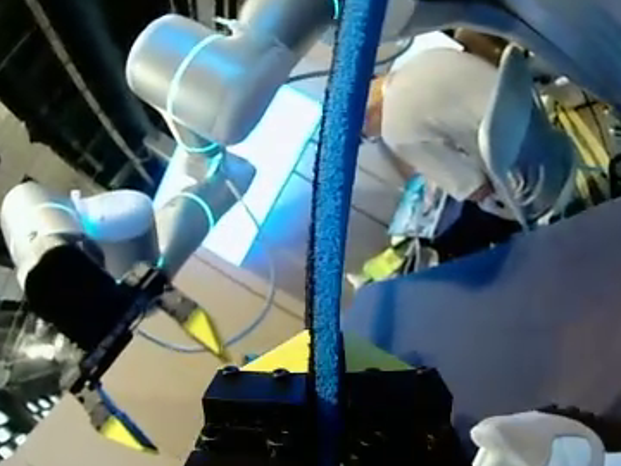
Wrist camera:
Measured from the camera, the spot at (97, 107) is 179.9 inches away.
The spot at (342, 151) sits 2.6 inches from the camera.
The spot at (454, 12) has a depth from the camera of 18.0 inches.
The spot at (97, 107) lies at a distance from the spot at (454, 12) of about 218.8 inches.
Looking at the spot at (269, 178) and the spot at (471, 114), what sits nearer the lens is the spot at (471, 114).
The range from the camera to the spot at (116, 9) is 149.5 inches.
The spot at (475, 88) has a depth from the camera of 32.3 inches.
